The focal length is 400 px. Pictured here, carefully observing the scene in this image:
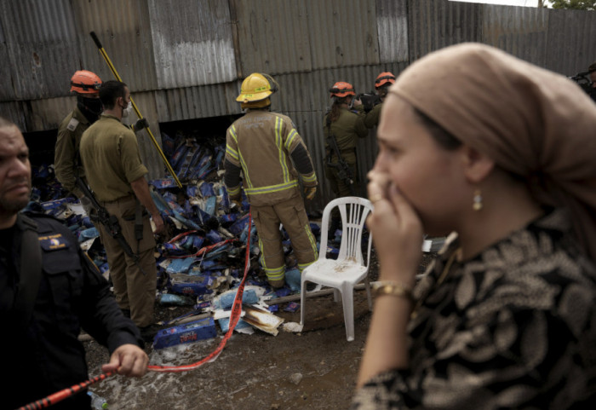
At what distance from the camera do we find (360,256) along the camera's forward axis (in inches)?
174

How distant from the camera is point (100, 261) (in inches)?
228

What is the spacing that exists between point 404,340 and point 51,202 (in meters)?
7.02

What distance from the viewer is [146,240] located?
168 inches

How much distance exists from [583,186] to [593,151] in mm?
81

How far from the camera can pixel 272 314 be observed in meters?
4.52

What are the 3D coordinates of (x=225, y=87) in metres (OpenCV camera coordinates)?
(-1.23, -1.99, 6.80)

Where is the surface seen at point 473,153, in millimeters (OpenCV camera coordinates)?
(372, -108, 850)

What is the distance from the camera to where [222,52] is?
660 cm

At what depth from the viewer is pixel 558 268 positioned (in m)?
0.78

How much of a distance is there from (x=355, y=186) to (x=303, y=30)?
2.76m

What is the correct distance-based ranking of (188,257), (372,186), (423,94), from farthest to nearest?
(188,257), (372,186), (423,94)

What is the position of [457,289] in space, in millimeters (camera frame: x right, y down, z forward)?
(356, 188, 896)

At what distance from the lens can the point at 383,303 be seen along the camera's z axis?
97cm

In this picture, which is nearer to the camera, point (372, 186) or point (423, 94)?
point (423, 94)

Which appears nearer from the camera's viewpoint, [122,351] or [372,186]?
[372,186]

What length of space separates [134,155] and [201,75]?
3.12m

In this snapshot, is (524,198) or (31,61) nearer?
(524,198)

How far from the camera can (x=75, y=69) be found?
21.0 ft

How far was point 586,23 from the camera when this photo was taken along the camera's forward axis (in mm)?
7805

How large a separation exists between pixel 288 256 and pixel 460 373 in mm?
5114

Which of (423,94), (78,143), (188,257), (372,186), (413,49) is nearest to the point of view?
(423,94)

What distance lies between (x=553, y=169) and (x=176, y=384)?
3.61 m
